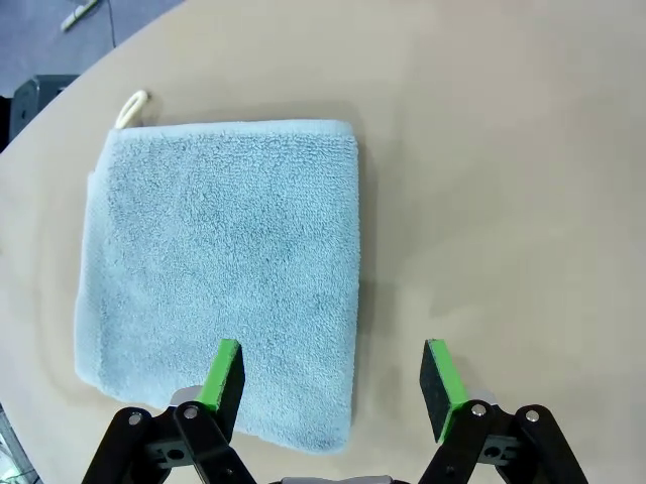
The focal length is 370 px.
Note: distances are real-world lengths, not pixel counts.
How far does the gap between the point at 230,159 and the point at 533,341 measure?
181 mm

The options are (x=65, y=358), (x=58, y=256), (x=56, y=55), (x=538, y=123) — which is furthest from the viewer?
(x=56, y=55)

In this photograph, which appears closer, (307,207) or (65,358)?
(307,207)

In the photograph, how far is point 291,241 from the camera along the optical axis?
0.18 meters

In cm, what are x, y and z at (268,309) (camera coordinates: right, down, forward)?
(-2.9, 3.0, 18.7)

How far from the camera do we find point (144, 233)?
0.20 meters

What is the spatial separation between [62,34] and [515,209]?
7.579 feet

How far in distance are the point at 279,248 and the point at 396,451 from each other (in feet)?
0.47

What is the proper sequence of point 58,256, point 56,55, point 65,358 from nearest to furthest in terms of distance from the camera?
point 58,256 < point 65,358 < point 56,55

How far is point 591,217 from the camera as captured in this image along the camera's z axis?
0.14 meters

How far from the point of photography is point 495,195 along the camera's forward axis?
0.16 m

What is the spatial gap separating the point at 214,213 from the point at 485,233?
137 mm

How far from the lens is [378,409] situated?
0.20m

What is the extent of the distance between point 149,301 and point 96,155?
12.2 cm

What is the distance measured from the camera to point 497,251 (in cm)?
16.2

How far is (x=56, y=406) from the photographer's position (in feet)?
1.09

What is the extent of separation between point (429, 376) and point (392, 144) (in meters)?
0.11

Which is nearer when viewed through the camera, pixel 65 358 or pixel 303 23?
pixel 303 23

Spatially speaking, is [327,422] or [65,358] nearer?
[327,422]

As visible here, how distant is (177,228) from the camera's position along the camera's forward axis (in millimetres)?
195

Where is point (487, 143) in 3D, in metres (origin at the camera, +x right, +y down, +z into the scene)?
(0.076, -0.050, 0.154)

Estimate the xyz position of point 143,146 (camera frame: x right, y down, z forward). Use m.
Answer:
(-0.109, -0.063, 0.195)

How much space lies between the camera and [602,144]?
13.5 cm
